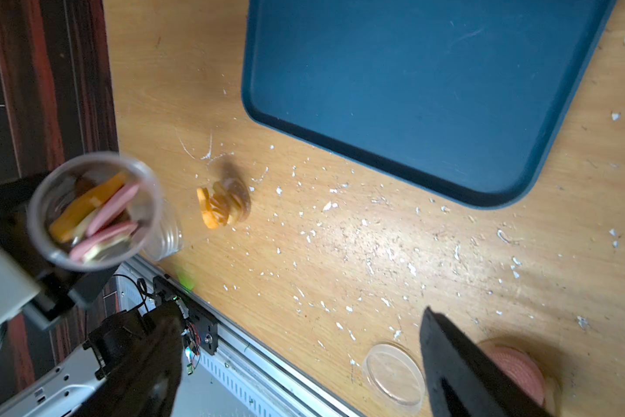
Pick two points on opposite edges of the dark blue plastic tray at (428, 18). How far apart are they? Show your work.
Actual size ≈ 30.9 cm
Edge pixels: (245, 56), (590, 56)
Size in the image = 590 - 245 = 345 px
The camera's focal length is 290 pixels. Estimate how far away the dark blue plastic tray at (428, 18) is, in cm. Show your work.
Distance from the camera = focal length * actual size / size in the image = 290 * 30.9 / 345 = 26.0 cm
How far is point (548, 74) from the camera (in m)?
0.201
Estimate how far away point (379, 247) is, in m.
0.303
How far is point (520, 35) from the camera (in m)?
0.207
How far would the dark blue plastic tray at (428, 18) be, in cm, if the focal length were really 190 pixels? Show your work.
Distance from the camera = focal length * actual size / size in the image = 190 * 30.9 / 345 = 17.0 cm
